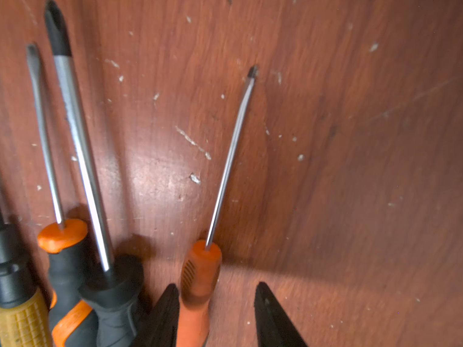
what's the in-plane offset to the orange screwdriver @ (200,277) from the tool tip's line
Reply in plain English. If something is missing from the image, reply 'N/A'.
0.4 inches to the left and 0.4 inches up, then it's aligned.
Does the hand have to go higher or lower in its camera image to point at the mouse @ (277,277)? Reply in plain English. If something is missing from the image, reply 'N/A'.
N/A
